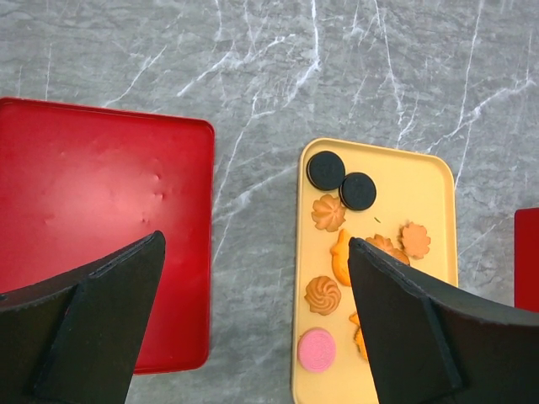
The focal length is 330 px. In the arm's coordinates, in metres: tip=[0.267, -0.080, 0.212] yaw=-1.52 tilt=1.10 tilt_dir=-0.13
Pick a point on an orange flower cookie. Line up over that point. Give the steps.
Orange flower cookie: pixel (328, 215)
Where the gripper would land: (199, 255)
Error right in the picture ≈ 0.140 m
Error up in the picture ≈ 0.047 m
Picture right, in the arm's axes = (cos(yaw), sin(yaw)) = (cos(-1.52), sin(-1.52)) = (0.051, -0.999)
Picture up, in the arm's axes = (-sin(yaw), cos(yaw)) = (0.999, 0.051)
Move = error right × picture right + error up × picture up = 0.140 × (0.051, -0.999) + 0.047 × (0.999, 0.051) = (0.054, -0.137) m
Goal = tip + move = (0.267, -0.080) + (0.054, -0.137) = (0.321, -0.217) m
Distance to move = √(0.054² + (-0.137)²) = 0.147 m
Already lined up (within 0.02 m)? 0.147 ≥ 0.02, so no
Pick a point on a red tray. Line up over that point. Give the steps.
Red tray: pixel (94, 178)
Where the gripper would land: (199, 255)
Error right in the picture ≈ -0.103 m
Error up in the picture ≈ 0.069 m
Picture right, in the arm's axes = (cos(yaw), sin(yaw)) = (cos(-1.52), sin(-1.52)) = (0.051, -0.999)
Picture up, in the arm's axes = (-sin(yaw), cos(yaw)) = (0.999, 0.051)
Move = error right × picture right + error up × picture up = -0.103 × (0.051, -0.999) + 0.069 × (0.999, 0.051) = (0.064, 0.106) m
Goal = tip + move = (0.267, -0.080) + (0.064, 0.106) = (0.331, 0.026) m
Distance to move = √(0.064² + 0.106²) = 0.124 m
Already lined up (within 0.02 m)? 0.124 ≥ 0.02, so no
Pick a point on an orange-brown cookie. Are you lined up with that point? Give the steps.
Orange-brown cookie: pixel (322, 296)
Where the gripper would land: (199, 255)
Error right in the picture ≈ 0.131 m
Error up in the picture ≈ -0.043 m
Picture right, in the arm's axes = (cos(yaw), sin(yaw)) = (cos(-1.52), sin(-1.52)) = (0.051, -0.999)
Picture up, in the arm's axes = (-sin(yaw), cos(yaw)) = (0.999, 0.051)
Move = error right × picture right + error up × picture up = 0.131 × (0.051, -0.999) + (-0.043) × (0.999, 0.051) = (-0.036, -0.133) m
Goal = tip + move = (0.267, -0.080) + (-0.036, -0.133) = (0.231, -0.213) m
Distance to move = √((-0.036)² + (-0.133)²) = 0.138 m
Lined up (within 0.02 m)? 0.138 ≥ 0.02, so no
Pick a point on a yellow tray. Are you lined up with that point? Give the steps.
Yellow tray: pixel (414, 183)
Where the gripper would land: (199, 255)
Error right in the picture ≈ 0.269 m
Error up in the picture ≈ 0.097 m
Picture right, in the arm's axes = (cos(yaw), sin(yaw)) = (cos(-1.52), sin(-1.52)) = (0.051, -0.999)
Picture up, in the arm's axes = (-sin(yaw), cos(yaw)) = (0.999, 0.051)
Move = error right × picture right + error up × picture up = 0.269 × (0.051, -0.999) + 0.097 × (0.999, 0.051) = (0.111, -0.264) m
Goal = tip + move = (0.267, -0.080) + (0.111, -0.264) = (0.378, -0.344) m
Distance to move = √(0.111² + (-0.264)²) = 0.286 m
Lined up (within 0.02 m)? 0.286 ≥ 0.02, so no
